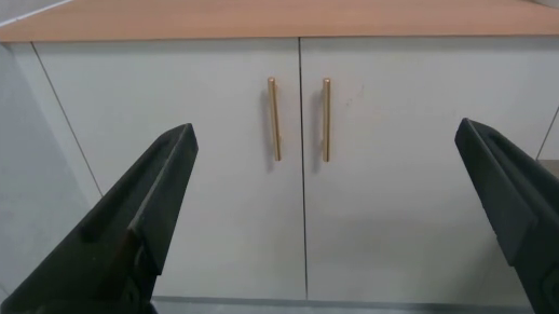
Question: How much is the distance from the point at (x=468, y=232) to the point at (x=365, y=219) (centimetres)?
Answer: 21.2 centimetres.

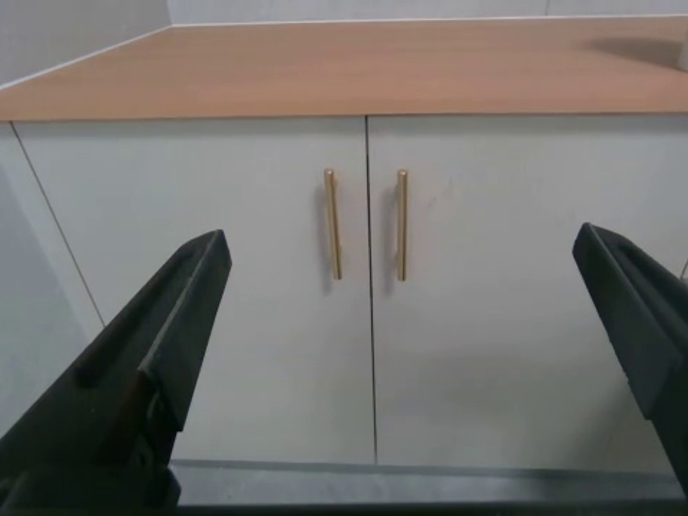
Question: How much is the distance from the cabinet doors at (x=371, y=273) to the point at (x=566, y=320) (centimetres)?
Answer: 27.6 centimetres.

